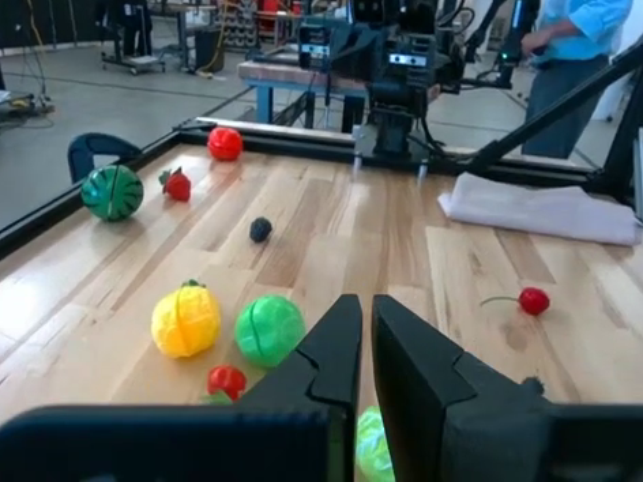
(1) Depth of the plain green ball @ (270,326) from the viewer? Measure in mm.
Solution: 307 millimetres
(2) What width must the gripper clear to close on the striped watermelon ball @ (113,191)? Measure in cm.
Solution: 6 centimetres
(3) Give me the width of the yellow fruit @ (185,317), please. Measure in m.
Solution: 0.05 metres
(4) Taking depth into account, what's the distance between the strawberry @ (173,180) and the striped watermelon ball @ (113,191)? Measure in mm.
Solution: 86 millimetres
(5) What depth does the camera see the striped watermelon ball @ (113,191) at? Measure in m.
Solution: 0.46 metres
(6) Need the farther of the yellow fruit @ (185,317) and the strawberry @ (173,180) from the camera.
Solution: the strawberry
